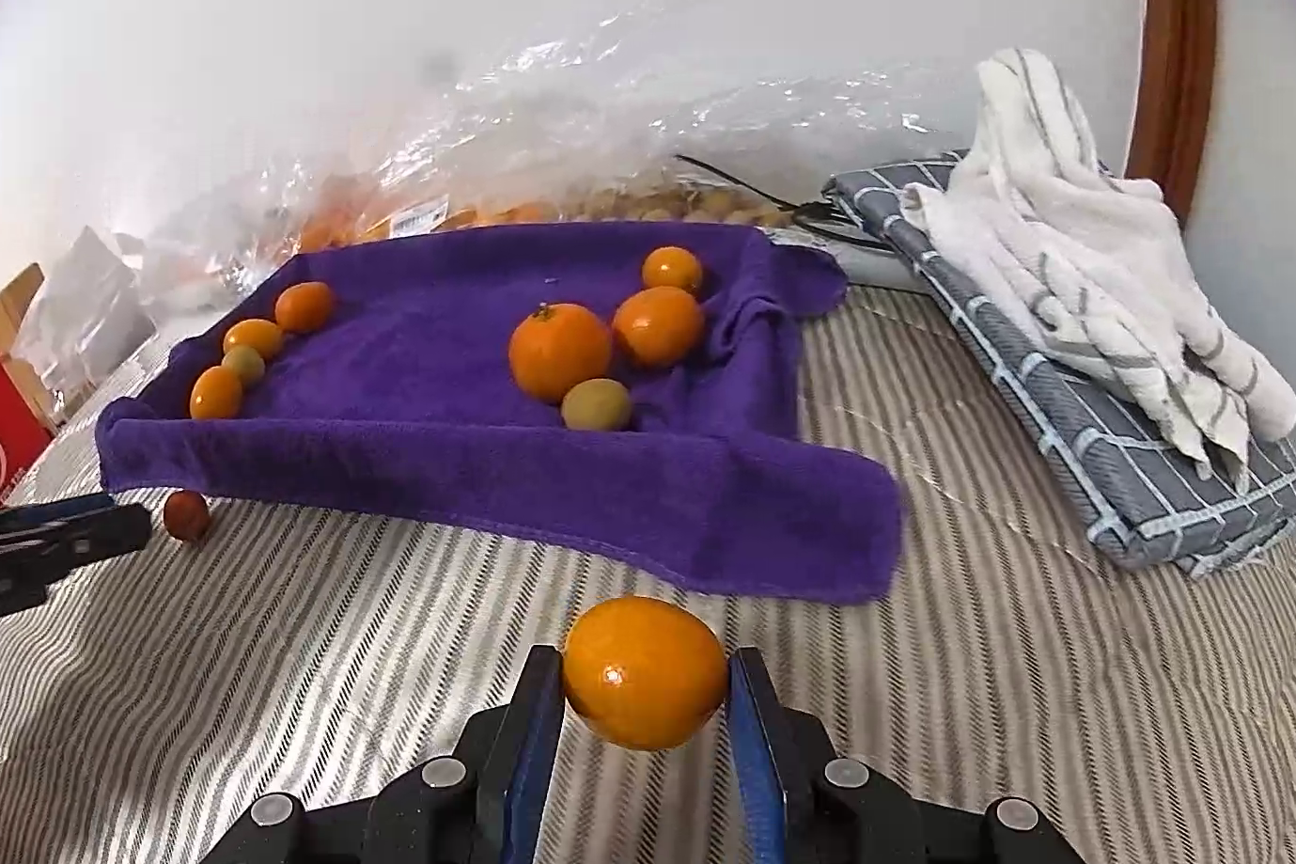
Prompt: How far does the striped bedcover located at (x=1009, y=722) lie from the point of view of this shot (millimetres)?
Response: Approx. 132 mm.

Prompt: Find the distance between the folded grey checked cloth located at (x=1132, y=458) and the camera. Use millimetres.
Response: Approx. 164 mm.

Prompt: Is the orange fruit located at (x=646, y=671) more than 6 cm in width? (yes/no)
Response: No.

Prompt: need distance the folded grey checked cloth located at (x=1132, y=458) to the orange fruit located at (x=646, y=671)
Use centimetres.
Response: Approx. 20.5 cm.

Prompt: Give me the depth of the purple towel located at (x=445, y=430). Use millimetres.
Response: Approx. 174 mm.

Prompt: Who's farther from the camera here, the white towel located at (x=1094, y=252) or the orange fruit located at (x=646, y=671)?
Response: The white towel.

